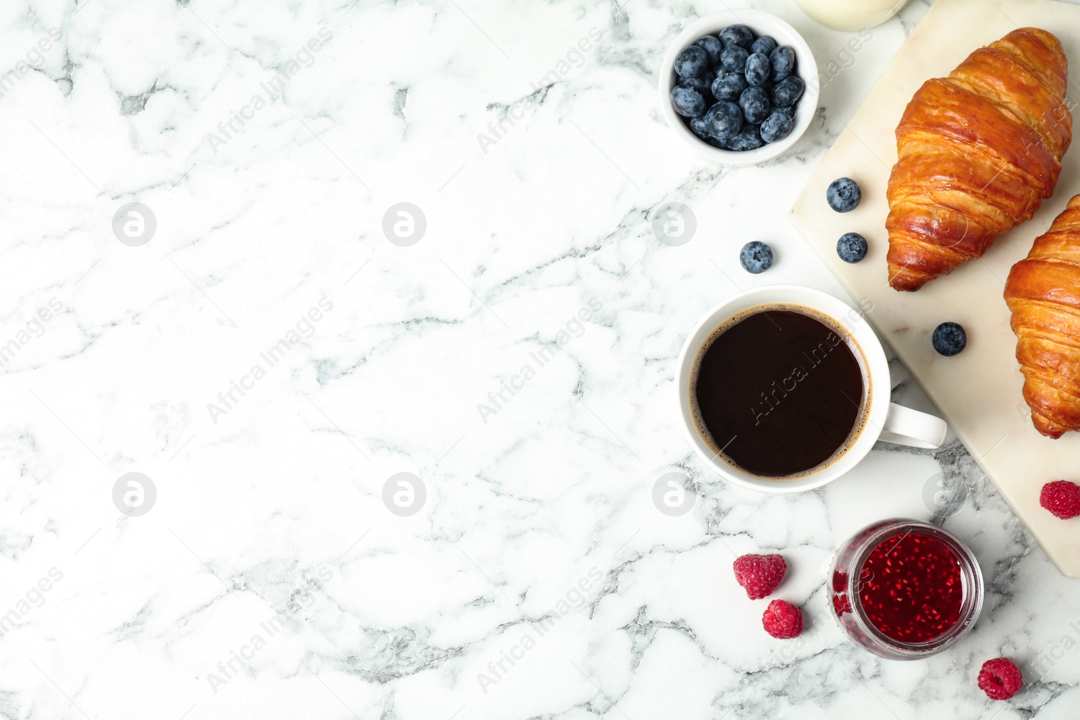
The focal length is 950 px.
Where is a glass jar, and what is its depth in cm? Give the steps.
Location: (905, 588)
Endpoints: (829, 577), (982, 599)
Size in the image = √((982 − 829)² + (599 − 577)²) = 155 px
Actual size ≈ 6.6 cm
Depth = focal length × actual size ÷ size in the image = 950 × 6.6 ÷ 155 = 40.5 cm
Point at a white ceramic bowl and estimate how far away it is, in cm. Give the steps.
Location: (759, 28)
Endpoints: (692, 149), (786, 23)
Size in the image = √((786 − 692)² + (149 − 23)²) = 157 px
Actual size ≈ 6.9 cm
Depth = focal length × actual size ÷ size in the image = 950 × 6.9 ÷ 157 = 41.8 cm
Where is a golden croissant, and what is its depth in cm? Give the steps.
Location: (977, 154)
Endpoints: (896, 288), (1050, 34)
Size in the image = √((1050 − 896)² + (288 − 34)²) = 297 px
Actual size ≈ 12.2 cm
Depth = focal length × actual size ÷ size in the image = 950 × 12.2 ÷ 297 = 39.0 cm
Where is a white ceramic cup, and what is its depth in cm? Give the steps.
Location: (875, 382)
Endpoints: (683, 347), (944, 432)
Size in the image = √((944 − 683)² + (432 − 347)²) = 274 px
Actual size ≈ 11.3 cm
Depth = focal length × actual size ÷ size in the image = 950 × 11.3 ÷ 274 = 39.2 cm
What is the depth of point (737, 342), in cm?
40.8
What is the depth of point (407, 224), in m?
0.45
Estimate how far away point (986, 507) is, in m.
0.43
